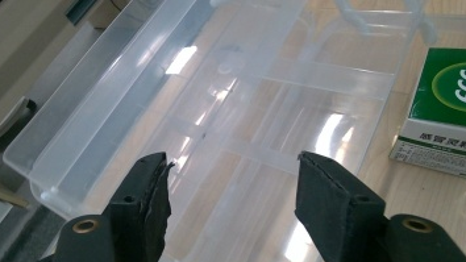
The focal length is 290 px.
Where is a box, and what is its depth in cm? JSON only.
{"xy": [439, 141], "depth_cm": 24.9}
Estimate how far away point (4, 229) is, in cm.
126.6
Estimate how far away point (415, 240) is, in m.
0.06
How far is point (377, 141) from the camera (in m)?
0.32
